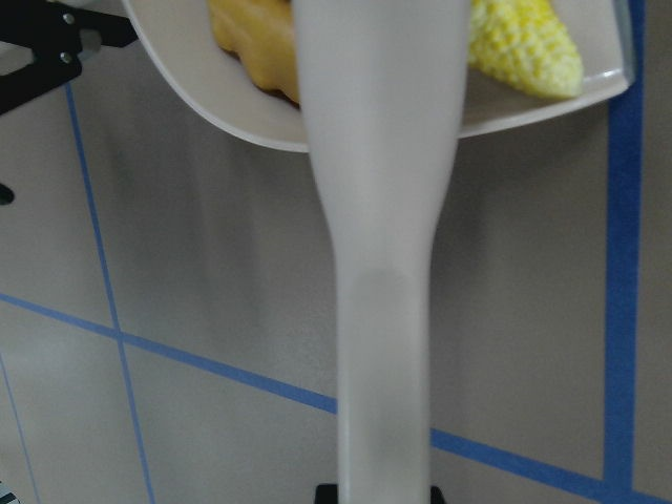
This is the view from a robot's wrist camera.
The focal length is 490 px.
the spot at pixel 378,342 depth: 122 mm.
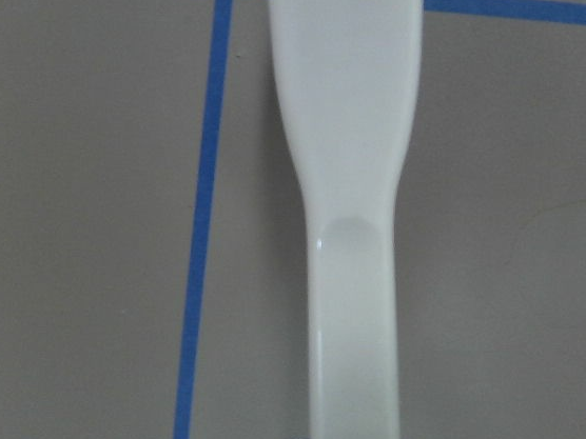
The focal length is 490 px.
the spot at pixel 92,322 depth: 306 mm.
